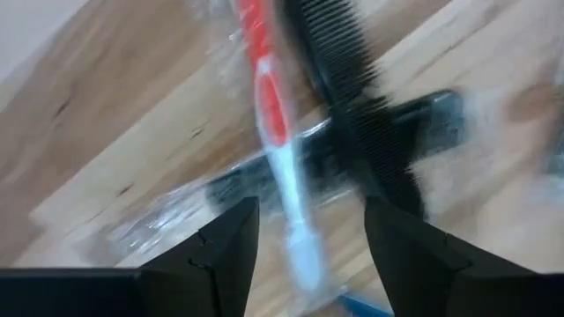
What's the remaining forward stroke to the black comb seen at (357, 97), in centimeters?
approximately 2.9 centimeters

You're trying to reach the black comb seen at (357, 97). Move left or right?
right

